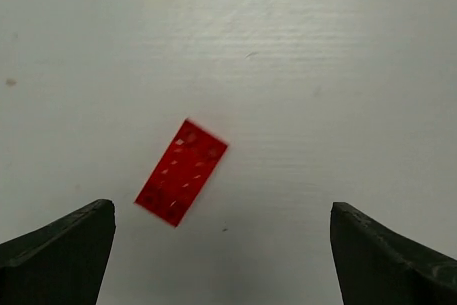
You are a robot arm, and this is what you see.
Measured from the camera, the flat red lego near (x=181, y=171) is twenty-four centimetres away.
In reality, the flat red lego near (x=181, y=171) is three centimetres wide.
Physically, the flat red lego near (x=181, y=171) is about six centimetres in length.
